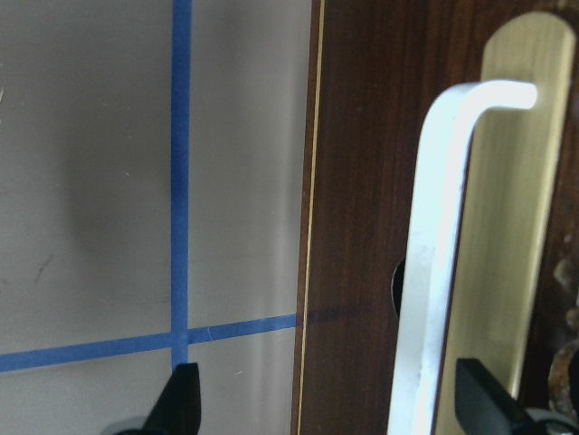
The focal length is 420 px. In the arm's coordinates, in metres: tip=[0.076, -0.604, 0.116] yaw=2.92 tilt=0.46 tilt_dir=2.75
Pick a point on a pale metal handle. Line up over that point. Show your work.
Pale metal handle: pixel (434, 271)
Spot straight below the gripper: (229, 280)
Error right in the picture ≈ 0.015 m
Error up in the picture ≈ 0.048 m
Picture right, in the arm's axes = (cos(yaw), sin(yaw)) = (cos(2.92), sin(2.92)) = (-0.976, 0.220)
Picture up, in the arm's axes = (-sin(yaw), cos(yaw)) = (-0.220, -0.976)
Move = error right * picture right + error up * picture up = 0.015 * (-0.976, 0.220) + 0.048 * (-0.220, -0.976) = (-0.025, -0.044) m
New position = tip + move = (0.076, -0.604) + (-0.025, -0.044) = (0.051, -0.648) m
Distance to move = sqrt((-0.025)^2 + (-0.044)^2) = 0.051 m
Lined up to begin with (within 0.02 m)? 0.051 >= 0.02, so no
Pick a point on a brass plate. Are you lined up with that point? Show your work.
Brass plate: pixel (516, 227)
Spot straight below the gripper: (229, 280)
Error right in the picture ≈ 0.043 m
Error up in the picture ≈ 0.059 m
Picture right, in the arm's axes = (cos(yaw), sin(yaw)) = (cos(2.92), sin(2.92)) = (-0.976, 0.220)
Picture up, in the arm's axes = (-sin(yaw), cos(yaw)) = (-0.220, -0.976)
Move = error right * picture right + error up * picture up = 0.043 * (-0.976, 0.220) + 0.059 * (-0.220, -0.976) = (-0.055, -0.048) m
New position = tip + move = (0.076, -0.604) + (-0.055, -0.048) = (0.021, -0.652) m
Distance to move = sqrt((-0.055)^2 + (-0.048)^2) = 0.073 m
Lined up (within 0.02 m)? 0.073 >= 0.02, so no
